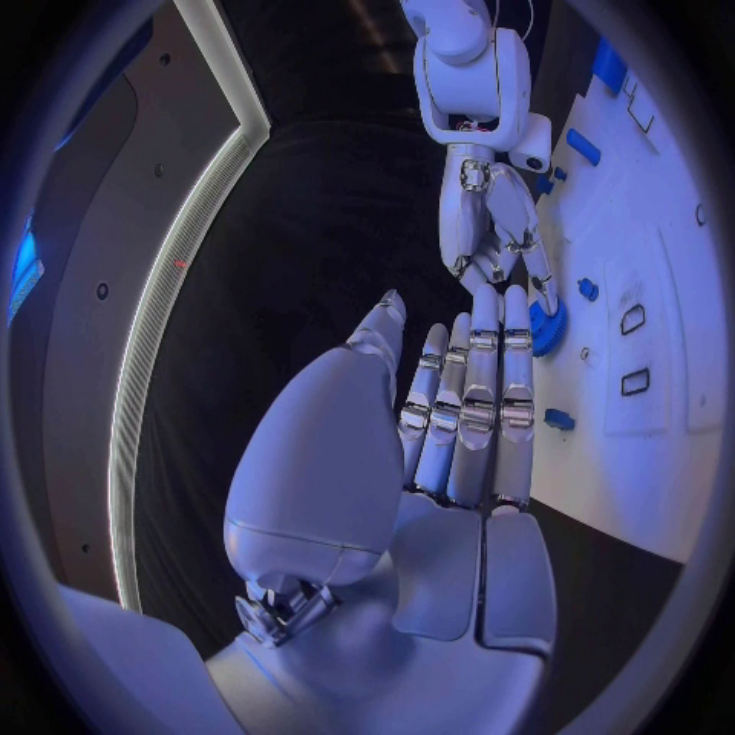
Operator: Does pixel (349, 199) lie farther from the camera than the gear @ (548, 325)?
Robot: Yes.
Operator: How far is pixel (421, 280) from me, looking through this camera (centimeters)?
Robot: 59.2
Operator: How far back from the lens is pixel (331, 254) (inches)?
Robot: 26.1
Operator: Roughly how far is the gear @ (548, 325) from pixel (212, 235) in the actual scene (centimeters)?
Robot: 148.5
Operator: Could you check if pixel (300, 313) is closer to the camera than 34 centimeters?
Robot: No.
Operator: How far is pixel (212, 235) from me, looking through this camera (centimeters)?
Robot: 92.5
